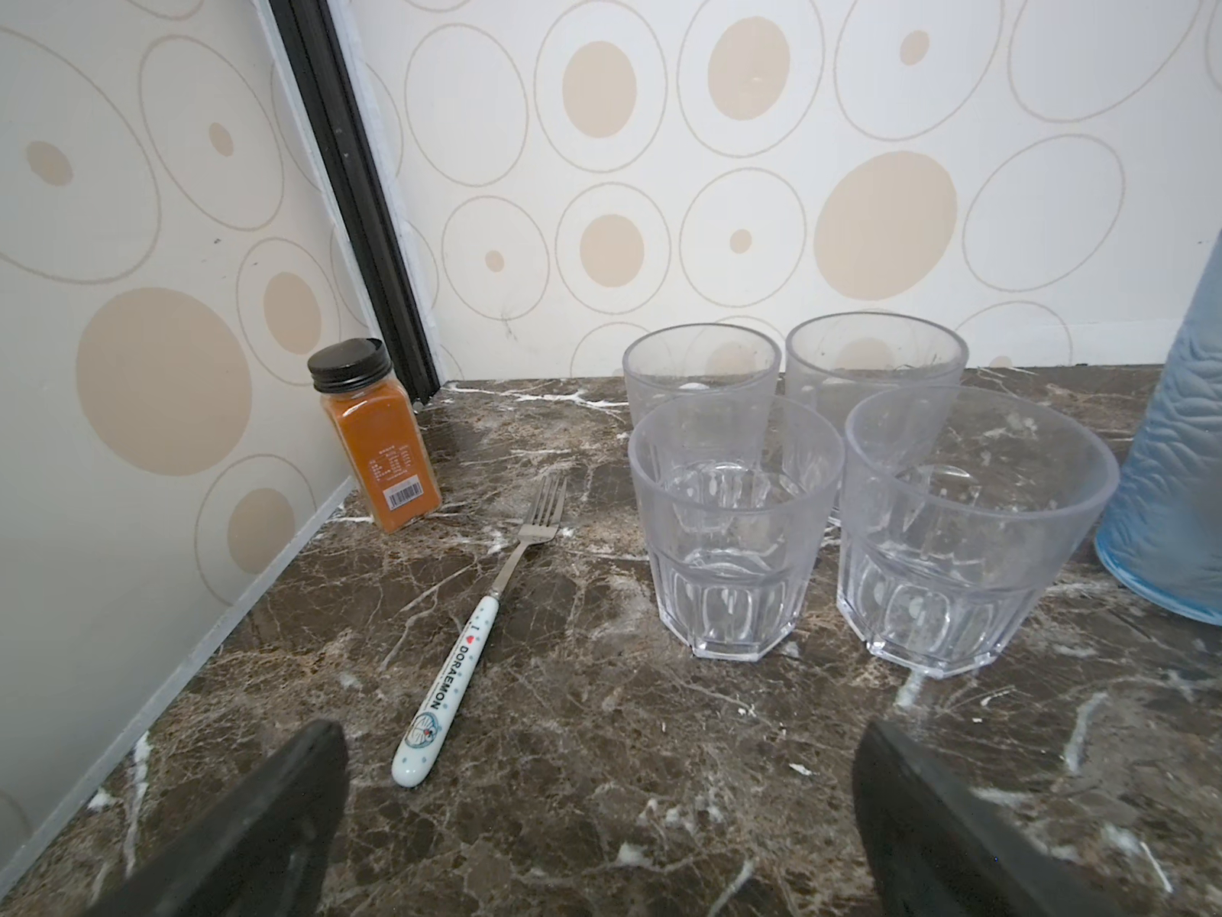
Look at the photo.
Input: Which should a helper touch first if told to work through the objects from left to right in this photo, the frosted tumbler near (x=745, y=552) or the white handle near (x=424, y=740)?
Output: the white handle
Input: If you extend the line from the white handle near (x=424, y=740) through the frosted tumbler near (x=745, y=552) beyond the frosted tumbler near (x=745, y=552), does it keep heading left or right horizontally?
Output: right
